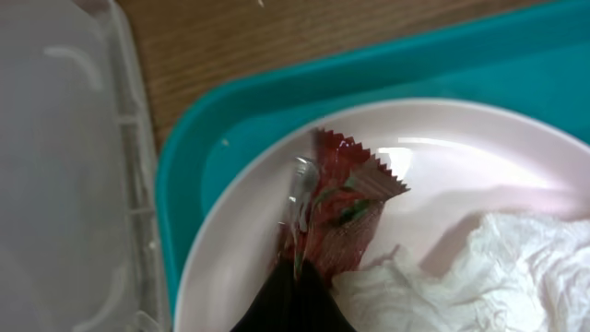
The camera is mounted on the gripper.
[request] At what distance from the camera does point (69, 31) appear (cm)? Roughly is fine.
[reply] 15 centimeters
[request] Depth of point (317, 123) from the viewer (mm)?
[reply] 113 millimeters
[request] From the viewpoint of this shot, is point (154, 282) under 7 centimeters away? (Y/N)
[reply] N
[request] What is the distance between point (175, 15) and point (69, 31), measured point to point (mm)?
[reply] 56 millimeters
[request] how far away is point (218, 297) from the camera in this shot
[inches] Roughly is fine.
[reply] 5 inches
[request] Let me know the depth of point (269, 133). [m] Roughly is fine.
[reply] 0.14 meters
